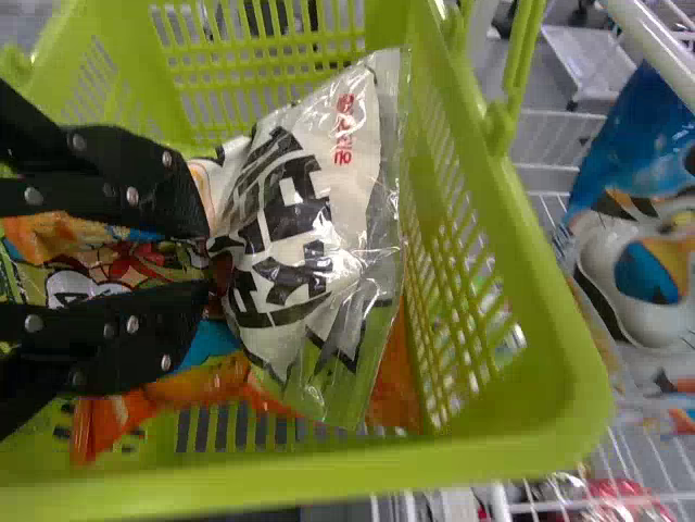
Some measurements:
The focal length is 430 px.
Question: Say which is nearer to the lens: the spot at pixel (x=571, y=94) or the spot at pixel (x=523, y=449).
Answer: The spot at pixel (x=523, y=449)

Question: What's the camera depth reading for the spot at pixel (x=96, y=492)? (Unit: centimeters) A rough figure will do.
Answer: Approx. 13 cm

Question: Depth of the spot at pixel (x=563, y=464) from the viewer? (Unit: centimeters) A rough figure will do.
Answer: Approx. 13 cm

Question: Tell me how far into the scene the spot at pixel (x=80, y=502) sits, measured from the camera. (Unit: centimeters) A rough figure will do.
Answer: Approx. 13 cm

Question: Can you tell how far the spot at pixel (x=443, y=450) is from the camera? (Unit: centimeters) A rough figure will do.
Answer: Approx. 13 cm

